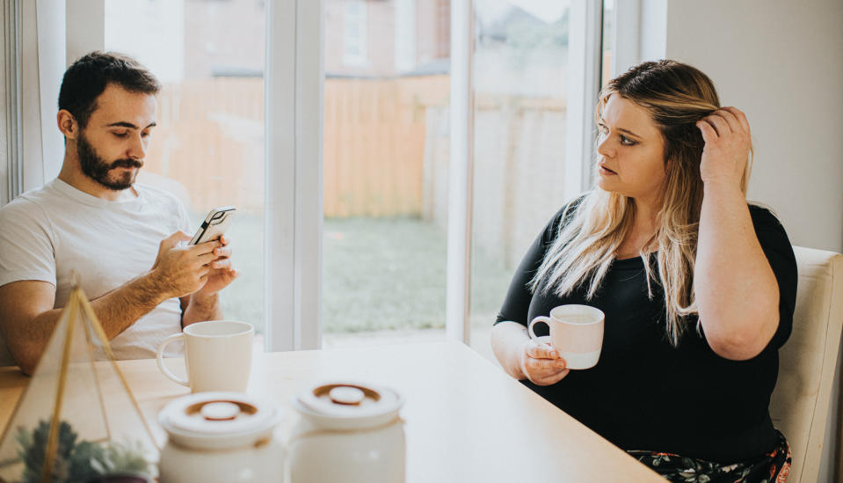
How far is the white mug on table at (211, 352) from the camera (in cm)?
92.9
